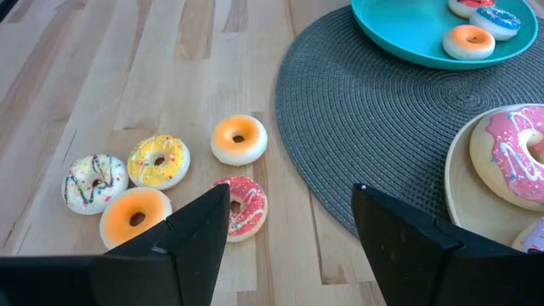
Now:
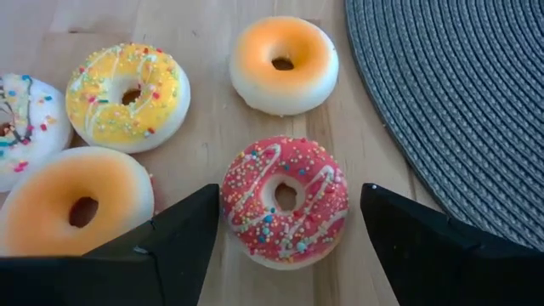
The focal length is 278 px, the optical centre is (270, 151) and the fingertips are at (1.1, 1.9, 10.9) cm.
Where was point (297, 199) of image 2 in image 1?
[239, 206]
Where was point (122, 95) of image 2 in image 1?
[155, 161]
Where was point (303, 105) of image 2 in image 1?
[248, 159]
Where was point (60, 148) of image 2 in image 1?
[124, 189]
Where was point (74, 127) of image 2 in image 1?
[130, 178]
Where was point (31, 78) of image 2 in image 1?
[110, 155]
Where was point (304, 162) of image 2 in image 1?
[241, 187]
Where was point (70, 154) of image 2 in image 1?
[131, 191]
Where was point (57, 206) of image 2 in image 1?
[125, 217]
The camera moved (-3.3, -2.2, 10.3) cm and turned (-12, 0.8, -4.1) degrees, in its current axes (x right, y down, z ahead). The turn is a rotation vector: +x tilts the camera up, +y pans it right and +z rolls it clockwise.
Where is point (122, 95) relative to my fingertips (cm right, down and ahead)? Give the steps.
Same point in image 1: (155, 161)
Lens distortion: small
Corrected for the turn = (155, 161) rotated by (12, -0.8, 4.1) degrees = (150, 94)
Parallax in x = 150 − 122 = 28 px
Pixels from centre = 150 − 270 = -120 px
Depth = (focal length × move right − pixels from centre × move ahead) ÷ parallax = (278 × (-3.3) − (-120) × 10.3) ÷ 28 = (-917.4 − (-1236)) ÷ 28 = 318.6 ÷ 28 = 11.4 cm
Right of the camera = (x − centre x) × depth ÷ focal length = (122 − 270) × 11.4 ÷ 278 = -6.1 cm
Down from the camera = (y − centre y) × depth ÷ focal length = (95 − 151) × 11.4 ÷ 278 = -2.3 cm
From the fingertips = (right, down, depth) − fingertips = (-6.1, -2.3, 11.4) − (1.1, 1.9, 10.9) = (-7.2, -4.2, 0.5) cm
If I closed now, would that point be between the fingertips? no
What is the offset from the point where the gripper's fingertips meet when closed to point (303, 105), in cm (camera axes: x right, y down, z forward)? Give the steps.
Same point in image 1: (248, 159)
Lens distortion: small
Corrected for the turn = (248, 159) rotated by (12, -0.8, 4.1) degrees = (245, 98)
Parallax in x = 245 − 303 = -58 px
Pixels from centre = 245 − 270 = -25 px
Depth = (focal length × move right − pixels from centre × move ahead) ÷ parallax = (278 × (-3.3) − (-25) × 10.3) ÷ (-58) = (-917.4 − (-257.5)) ÷ (-58) = -659.9 ÷ (-58) = 11.4 cm
Right of the camera = (x − centre x) × depth ÷ focal length = (303 − 270) × 11.4 ÷ 278 = 1.4 cm
Down from the camera = (y − centre y) × depth ÷ focal length = (105 − 151) × 11.4 ÷ 278 = -1.9 cm
From the fingertips = (right, down, depth) − fingertips = (1.4, -1.9, 11.4) − (1.1, 1.9, 10.9) = (0.3, -3.8, 0.5) cm
If I closed now, would that point be between the fingertips? no
